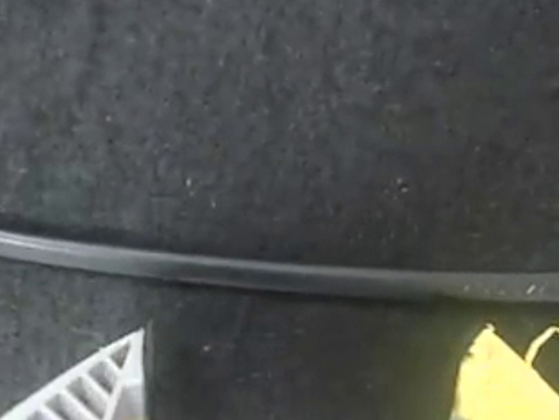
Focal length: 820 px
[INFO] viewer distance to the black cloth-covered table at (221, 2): 12.5 cm
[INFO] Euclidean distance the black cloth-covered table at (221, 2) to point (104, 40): 1.9 cm
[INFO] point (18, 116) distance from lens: 12.3 cm
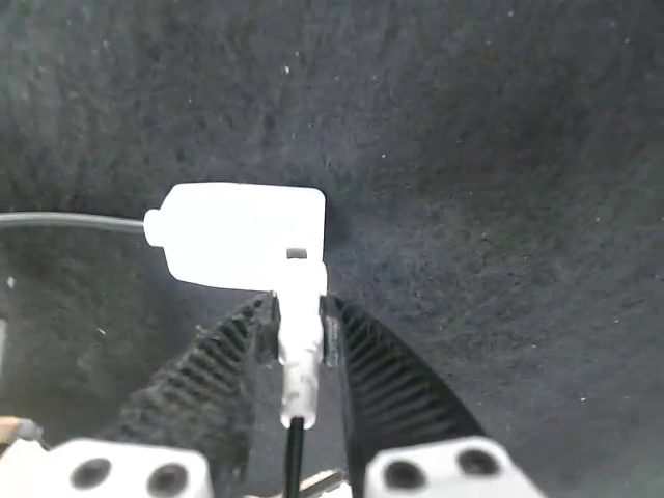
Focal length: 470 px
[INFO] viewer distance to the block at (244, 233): 13.7 cm
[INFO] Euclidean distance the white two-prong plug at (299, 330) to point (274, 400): 11.3 cm
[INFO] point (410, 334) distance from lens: 19.1 cm
